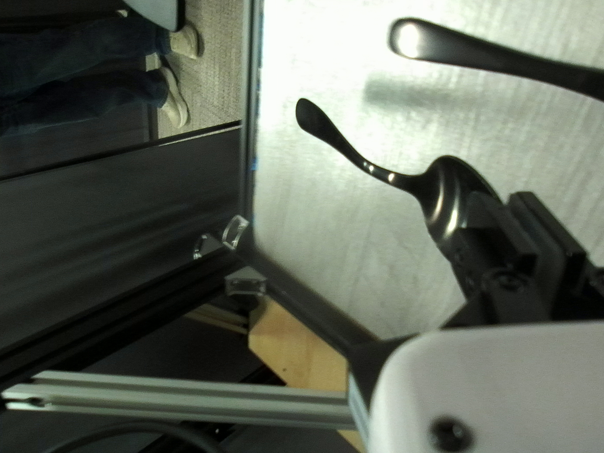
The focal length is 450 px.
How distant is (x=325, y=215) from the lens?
36.7 cm

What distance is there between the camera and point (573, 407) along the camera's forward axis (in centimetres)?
6.8

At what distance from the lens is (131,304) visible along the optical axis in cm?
39.7

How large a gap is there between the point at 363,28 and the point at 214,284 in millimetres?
265

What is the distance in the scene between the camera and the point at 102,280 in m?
0.98

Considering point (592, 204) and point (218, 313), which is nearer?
point (592, 204)

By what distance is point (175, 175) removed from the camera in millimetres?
1336

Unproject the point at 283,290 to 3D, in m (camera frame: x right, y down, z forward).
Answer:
(-0.017, 0.060, 0.423)

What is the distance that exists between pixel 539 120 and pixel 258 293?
295mm

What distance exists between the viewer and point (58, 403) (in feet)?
1.06

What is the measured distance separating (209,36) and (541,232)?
202.1 cm

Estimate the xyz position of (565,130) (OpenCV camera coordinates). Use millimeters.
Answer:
(130, -47, 217)

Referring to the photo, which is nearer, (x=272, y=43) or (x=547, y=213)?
(x=547, y=213)

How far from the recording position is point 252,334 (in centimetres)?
53.8

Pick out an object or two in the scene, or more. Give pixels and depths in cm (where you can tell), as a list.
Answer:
- person (50, 80): 193.3 cm
- knife (561, 74): 20.8 cm
- spoon (441, 191)

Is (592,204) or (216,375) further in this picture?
(216,375)

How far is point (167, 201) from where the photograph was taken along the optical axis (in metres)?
1.23

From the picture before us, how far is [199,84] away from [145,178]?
38.48 inches
